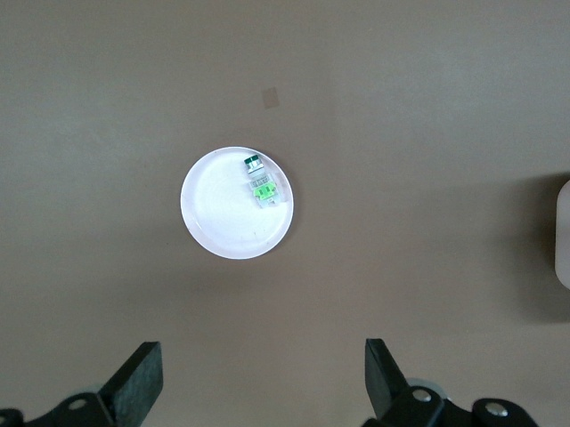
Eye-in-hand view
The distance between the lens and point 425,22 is 51.2cm.
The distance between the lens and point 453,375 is 61.4cm.
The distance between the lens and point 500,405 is 9.6cm.
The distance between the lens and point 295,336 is 61.5cm.
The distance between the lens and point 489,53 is 51.6cm.
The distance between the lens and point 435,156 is 54.7cm.
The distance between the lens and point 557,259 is 56.3cm.
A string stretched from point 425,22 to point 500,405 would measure 56.0cm.
